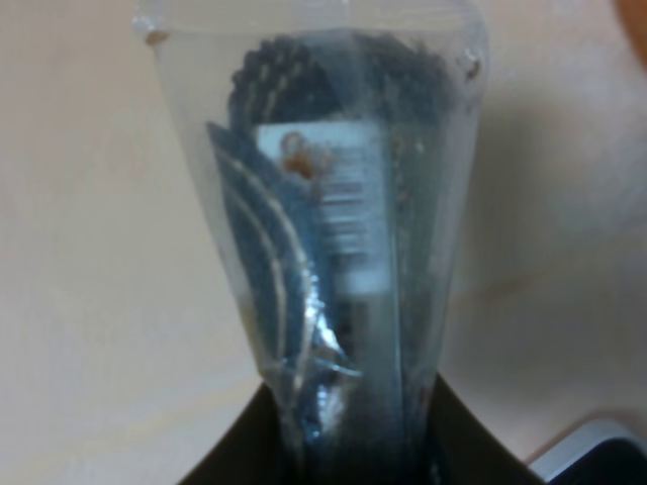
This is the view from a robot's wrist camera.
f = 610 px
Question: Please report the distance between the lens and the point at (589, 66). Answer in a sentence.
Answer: The depth of the point at (589, 66) is 9.7 inches.

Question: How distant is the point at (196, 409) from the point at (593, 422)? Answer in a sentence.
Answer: The vector from the point at (593, 422) to the point at (196, 409) has a length of 6.0 inches.

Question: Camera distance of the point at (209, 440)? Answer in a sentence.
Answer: The point at (209, 440) is at a depth of 9.1 inches.

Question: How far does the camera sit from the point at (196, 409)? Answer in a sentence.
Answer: The picture puts the point at (196, 409) at a depth of 9.1 inches.

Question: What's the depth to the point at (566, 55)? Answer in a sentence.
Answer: The point at (566, 55) has a depth from the camera of 9.7 inches.

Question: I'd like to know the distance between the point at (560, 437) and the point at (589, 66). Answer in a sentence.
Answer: The distance of the point at (560, 437) from the point at (589, 66) is about 5.7 inches.

